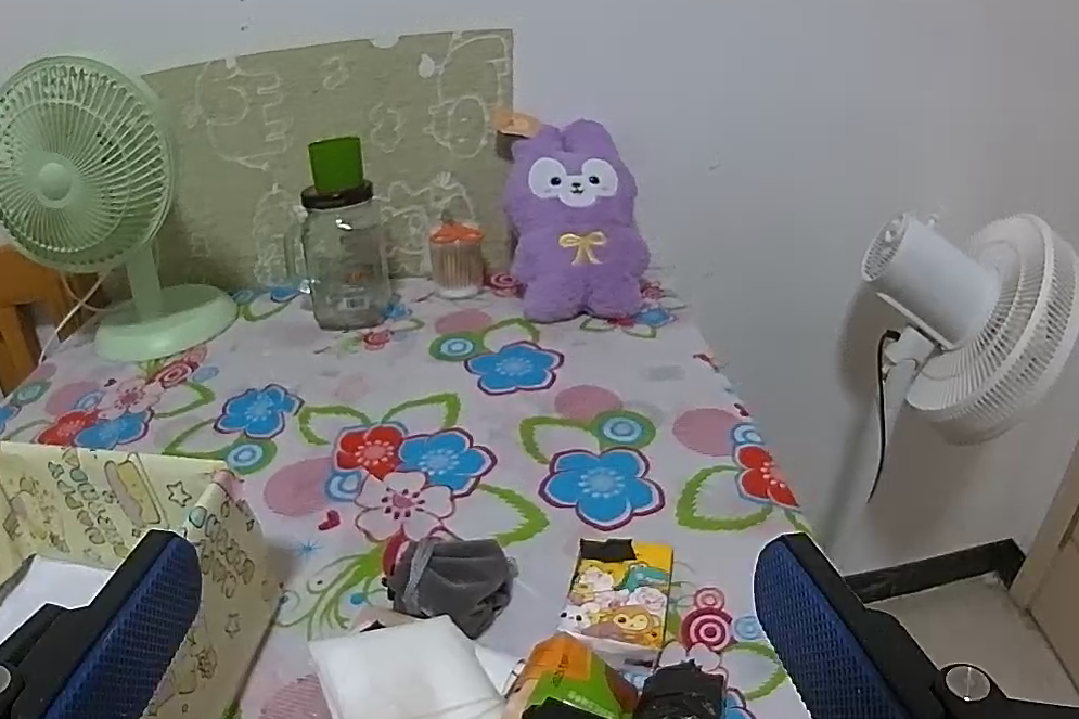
If the arms must not cross, with one working from the image's left and the other from its right, which object goes to the left arm, the purple plush or the white floor fan?
The purple plush
Which would a tape measure from the camera show a bigger reading for, the cartoon tissue pack or the white floor fan?
The white floor fan
A caption banner slides in from one edge of the photo. From which edge, bottom or top, must it come to cover the cartoon tissue pack before the white floor fan?
Bottom
Which wording, closer to or farther from, turns 'the white floor fan is ___ the lens than the cartoon tissue pack' into a correct statement?
Farther from
If this photo were rotated 90 degrees counterclockwise, would the cartoon tissue pack be below or above the white floor fan?
Below
